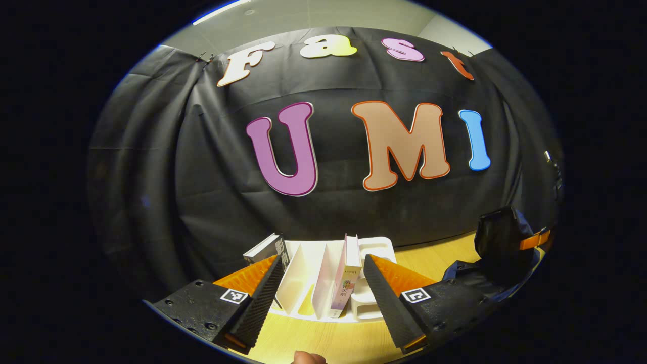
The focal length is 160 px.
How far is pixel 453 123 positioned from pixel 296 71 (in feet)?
2.155

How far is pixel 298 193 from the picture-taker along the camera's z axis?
1.759 ft

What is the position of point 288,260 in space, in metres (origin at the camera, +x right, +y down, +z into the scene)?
(-0.107, 0.260, 0.432)

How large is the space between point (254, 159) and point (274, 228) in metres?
0.325

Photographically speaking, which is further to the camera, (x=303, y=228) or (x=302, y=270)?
(x=303, y=228)

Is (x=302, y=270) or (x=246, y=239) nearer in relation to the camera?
(x=302, y=270)

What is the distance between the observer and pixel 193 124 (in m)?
0.471

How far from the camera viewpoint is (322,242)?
0.457m

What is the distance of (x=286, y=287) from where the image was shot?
1.078 feet

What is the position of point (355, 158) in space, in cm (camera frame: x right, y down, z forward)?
(10.3, -9.6, 50.7)

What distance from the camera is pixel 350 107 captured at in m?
0.473

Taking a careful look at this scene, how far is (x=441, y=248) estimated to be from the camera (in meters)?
0.489

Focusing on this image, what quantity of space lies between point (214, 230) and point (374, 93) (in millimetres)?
873

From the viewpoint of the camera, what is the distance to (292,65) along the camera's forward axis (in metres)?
0.477

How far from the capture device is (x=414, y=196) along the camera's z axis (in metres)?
0.508

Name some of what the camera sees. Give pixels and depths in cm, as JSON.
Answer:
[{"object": "bookshelf", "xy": [303, 275], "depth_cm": 44.7}, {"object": "dark book", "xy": [268, 248], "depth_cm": 35.4}, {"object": "pink book", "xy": [346, 278], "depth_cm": 25.4}, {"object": "black cloth wall", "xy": [323, 213], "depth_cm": 56.6}]

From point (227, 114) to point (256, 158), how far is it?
0.902 feet
